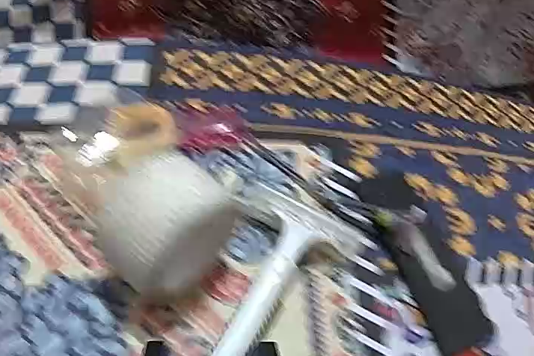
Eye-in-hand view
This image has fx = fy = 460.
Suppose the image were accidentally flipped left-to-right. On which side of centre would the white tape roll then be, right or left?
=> right
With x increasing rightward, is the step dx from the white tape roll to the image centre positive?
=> yes
